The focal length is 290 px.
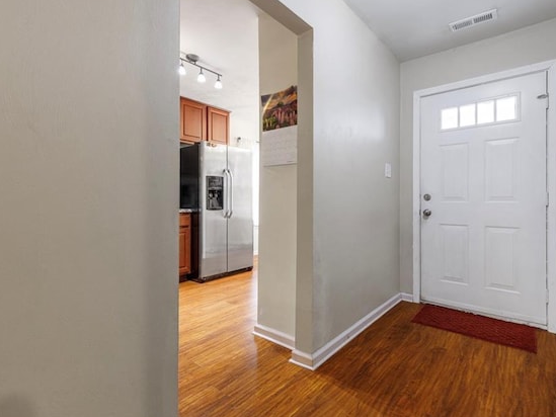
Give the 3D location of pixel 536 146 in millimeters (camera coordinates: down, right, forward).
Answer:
(-512, 2113, 2432)

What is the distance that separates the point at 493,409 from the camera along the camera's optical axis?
146 centimetres

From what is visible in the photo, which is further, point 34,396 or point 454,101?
point 454,101

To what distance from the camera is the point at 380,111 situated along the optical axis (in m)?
2.69

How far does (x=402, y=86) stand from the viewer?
3.10 metres

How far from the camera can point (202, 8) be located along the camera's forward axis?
2146 millimetres

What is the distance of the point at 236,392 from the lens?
1.56 m

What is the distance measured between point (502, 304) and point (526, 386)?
111 cm

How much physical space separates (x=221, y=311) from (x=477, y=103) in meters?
3.05

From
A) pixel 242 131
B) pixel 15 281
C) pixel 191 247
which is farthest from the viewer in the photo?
pixel 242 131

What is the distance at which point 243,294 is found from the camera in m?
3.26

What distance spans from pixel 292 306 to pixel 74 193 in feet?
5.28

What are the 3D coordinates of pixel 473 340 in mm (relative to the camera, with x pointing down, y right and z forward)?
(978, 1445, 2196)

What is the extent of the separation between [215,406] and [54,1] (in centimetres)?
174

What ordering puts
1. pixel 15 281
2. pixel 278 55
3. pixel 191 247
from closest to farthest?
pixel 15 281 < pixel 278 55 < pixel 191 247

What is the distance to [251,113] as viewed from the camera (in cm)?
492

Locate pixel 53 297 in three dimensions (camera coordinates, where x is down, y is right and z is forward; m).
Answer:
(0.25, -0.63, 0.80)

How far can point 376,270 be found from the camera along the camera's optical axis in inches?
103

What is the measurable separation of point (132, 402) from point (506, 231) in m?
2.98

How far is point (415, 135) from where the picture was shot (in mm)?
2997

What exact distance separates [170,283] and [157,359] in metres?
0.27

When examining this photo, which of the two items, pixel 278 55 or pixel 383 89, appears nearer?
pixel 278 55
